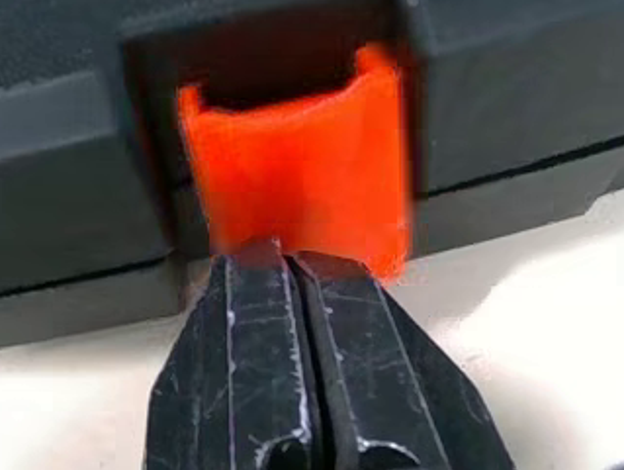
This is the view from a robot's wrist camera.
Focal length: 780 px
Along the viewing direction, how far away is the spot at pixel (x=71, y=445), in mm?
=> 122 mm
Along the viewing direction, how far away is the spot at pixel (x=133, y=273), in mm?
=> 107 mm
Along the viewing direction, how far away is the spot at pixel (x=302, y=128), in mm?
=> 88 mm
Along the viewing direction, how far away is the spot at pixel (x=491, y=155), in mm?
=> 107 mm
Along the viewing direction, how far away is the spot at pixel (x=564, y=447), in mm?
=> 122 mm
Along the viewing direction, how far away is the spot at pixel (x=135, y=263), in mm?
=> 106 mm
